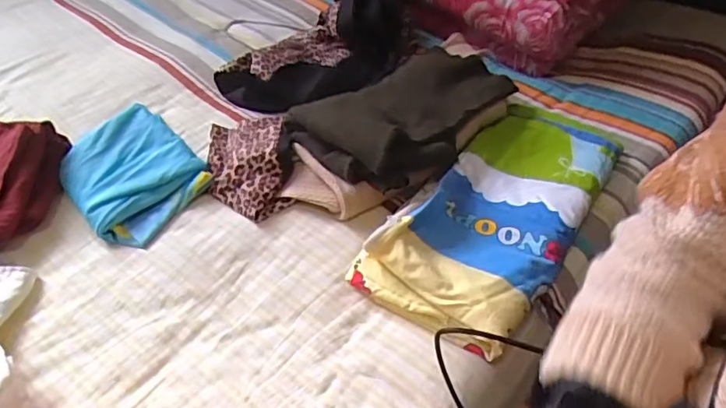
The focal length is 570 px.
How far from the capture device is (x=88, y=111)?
2.720 feet

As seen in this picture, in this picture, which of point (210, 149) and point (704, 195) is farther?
point (210, 149)

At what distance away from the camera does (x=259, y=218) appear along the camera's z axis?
0.700 metres

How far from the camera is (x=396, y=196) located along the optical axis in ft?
2.372

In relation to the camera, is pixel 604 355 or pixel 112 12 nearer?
pixel 604 355

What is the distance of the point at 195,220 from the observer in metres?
0.700

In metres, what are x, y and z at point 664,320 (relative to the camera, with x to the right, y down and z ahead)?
(0.184, 0.071, 0.350)

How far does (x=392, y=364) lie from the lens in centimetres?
57.6

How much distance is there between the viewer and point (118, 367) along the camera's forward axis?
1.907 ft

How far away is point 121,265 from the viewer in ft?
2.184

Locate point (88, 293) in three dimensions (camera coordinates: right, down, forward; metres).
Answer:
(-0.307, 0.100, 0.639)

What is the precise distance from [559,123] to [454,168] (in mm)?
174

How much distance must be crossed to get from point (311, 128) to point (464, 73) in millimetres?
248

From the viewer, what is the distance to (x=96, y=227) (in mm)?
681

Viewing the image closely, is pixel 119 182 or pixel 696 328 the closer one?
pixel 696 328

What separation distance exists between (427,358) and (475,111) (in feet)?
1.107

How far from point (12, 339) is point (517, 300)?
52.8 cm

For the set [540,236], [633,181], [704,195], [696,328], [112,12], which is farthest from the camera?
[112,12]

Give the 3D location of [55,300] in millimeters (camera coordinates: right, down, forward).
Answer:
(-339, 107, 630)

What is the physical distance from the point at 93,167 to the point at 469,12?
59.5 centimetres

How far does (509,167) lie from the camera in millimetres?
738

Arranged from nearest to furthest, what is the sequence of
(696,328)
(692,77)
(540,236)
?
(696,328)
(540,236)
(692,77)

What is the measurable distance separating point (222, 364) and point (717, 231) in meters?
0.462
